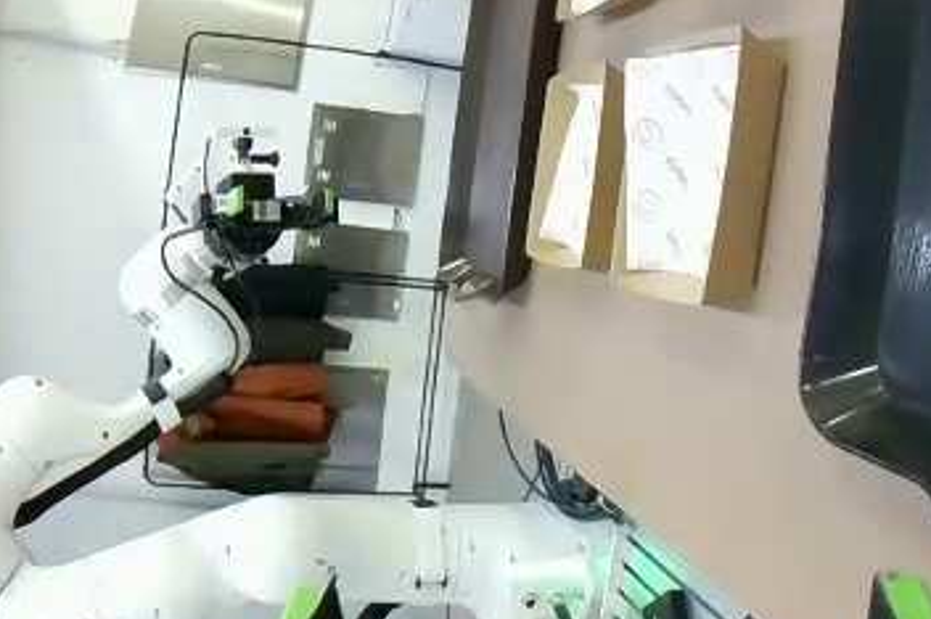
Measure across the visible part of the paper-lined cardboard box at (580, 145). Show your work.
Physical span ~ 15.2 cm
Endpoints: (567, 265), (590, 67)
Apparent span = sqrt((590 - 567)**2 + (265 - 67)**2) = 199 px
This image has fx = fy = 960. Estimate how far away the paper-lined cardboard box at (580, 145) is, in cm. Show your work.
Distance = focal length * physical span / apparent span = 960 * 15.2 / 199 = 73.3 cm
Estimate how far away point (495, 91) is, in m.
1.016
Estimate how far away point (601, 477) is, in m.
0.661
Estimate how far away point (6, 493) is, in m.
0.864
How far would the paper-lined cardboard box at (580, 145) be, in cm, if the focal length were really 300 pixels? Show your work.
Distance = focal length * physical span / apparent span = 300 * 15.2 / 199 = 22.9 cm
